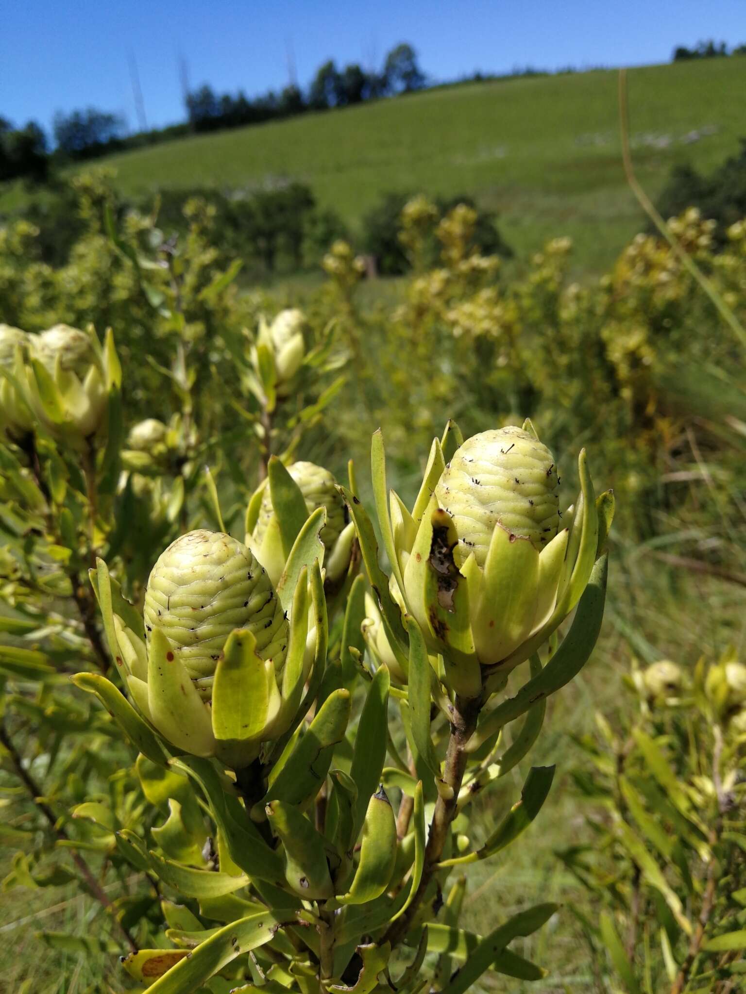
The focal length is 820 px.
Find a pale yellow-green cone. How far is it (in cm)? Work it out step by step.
Position in the image: (492, 552)
Edges: (465, 695), (526, 422)
Apparent size = √((526 - 465)² + (695 - 422)²) = 280 px
Actual size ≈ 6.1 cm
Depth = focal length × actual size / apparent size = 820 × 6.1 / 280 = 17.9 cm
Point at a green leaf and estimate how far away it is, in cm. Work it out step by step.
Position in the image: (558, 662)
Edges: (470, 752), (606, 556)
Apparent size = √((606 - 470)² + (752 - 556)²) = 239 px
Actual size ≈ 5.4 cm
Depth = focal length × actual size / apparent size = 820 × 5.4 / 239 = 18.5 cm
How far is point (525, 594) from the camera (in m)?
0.172
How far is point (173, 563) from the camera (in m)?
0.181
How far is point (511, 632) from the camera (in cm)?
17.7
